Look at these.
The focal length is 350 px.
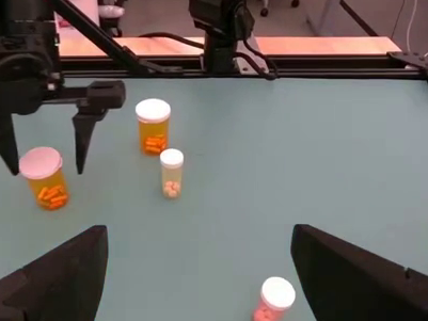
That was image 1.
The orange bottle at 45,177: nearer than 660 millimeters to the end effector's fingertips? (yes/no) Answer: Yes
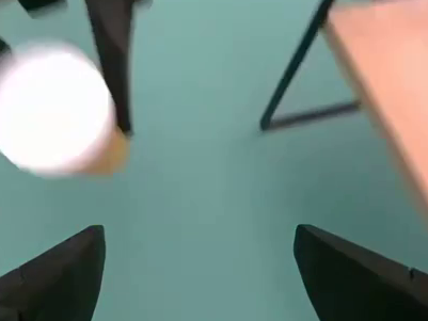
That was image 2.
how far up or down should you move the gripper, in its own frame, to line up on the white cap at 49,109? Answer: 36 millimeters up
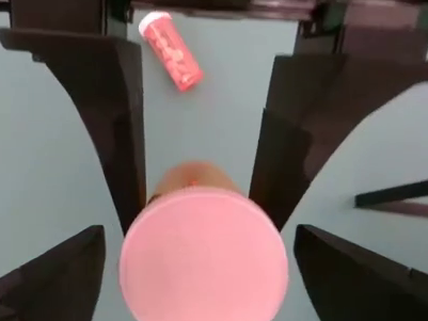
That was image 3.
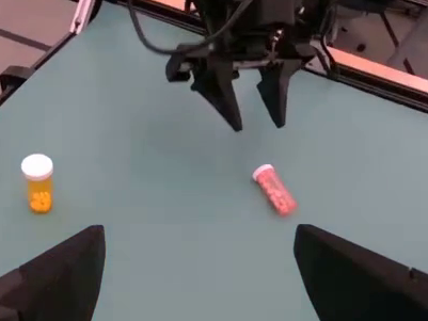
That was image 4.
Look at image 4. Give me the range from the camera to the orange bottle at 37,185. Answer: About 310 millimeters
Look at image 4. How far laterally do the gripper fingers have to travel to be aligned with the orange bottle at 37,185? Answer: 126 millimeters left
